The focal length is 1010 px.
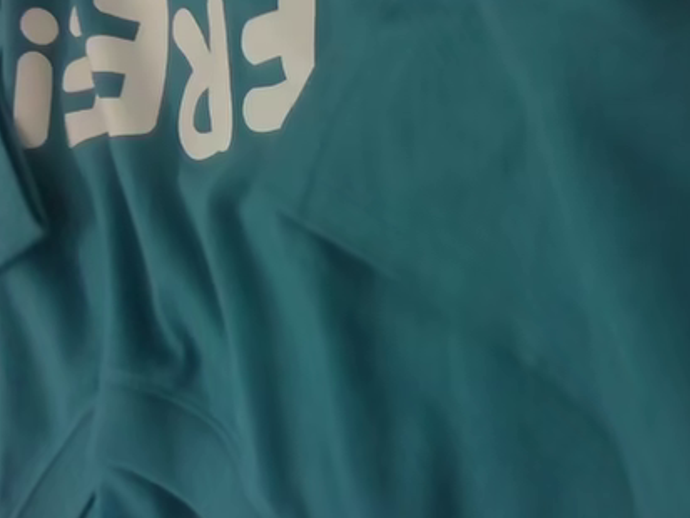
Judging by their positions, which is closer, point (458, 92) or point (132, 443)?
point (458, 92)

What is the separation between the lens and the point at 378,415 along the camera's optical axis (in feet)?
0.866

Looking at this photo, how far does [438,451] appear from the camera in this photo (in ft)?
0.831

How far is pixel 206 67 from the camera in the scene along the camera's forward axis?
12.75 inches

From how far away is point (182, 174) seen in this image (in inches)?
13.03

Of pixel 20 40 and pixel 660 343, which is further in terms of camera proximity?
pixel 20 40

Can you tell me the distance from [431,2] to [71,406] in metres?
0.202

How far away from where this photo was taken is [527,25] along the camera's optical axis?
0.763 ft

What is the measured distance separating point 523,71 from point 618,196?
4.0 cm

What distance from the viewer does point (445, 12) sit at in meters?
0.251

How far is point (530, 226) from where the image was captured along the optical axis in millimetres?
233

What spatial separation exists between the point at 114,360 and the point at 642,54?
0.666ft

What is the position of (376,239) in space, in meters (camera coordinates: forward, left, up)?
(0.267, -0.008, 0.005)

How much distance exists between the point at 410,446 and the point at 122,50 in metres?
0.178

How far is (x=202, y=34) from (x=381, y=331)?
12.1 cm

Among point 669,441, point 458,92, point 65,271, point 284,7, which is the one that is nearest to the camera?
point 669,441

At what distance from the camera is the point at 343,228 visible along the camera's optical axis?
0.275m

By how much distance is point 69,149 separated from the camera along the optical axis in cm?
37.7

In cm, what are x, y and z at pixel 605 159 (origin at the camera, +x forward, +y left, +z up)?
(21.8, -5.7, 2.2)

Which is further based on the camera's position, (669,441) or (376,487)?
(376,487)

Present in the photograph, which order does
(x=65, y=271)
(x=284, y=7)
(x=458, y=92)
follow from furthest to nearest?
(x=65, y=271) → (x=284, y=7) → (x=458, y=92)

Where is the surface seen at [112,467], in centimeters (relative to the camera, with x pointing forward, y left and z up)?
(33.7, 7.5, -6.8)

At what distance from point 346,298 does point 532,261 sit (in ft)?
0.196
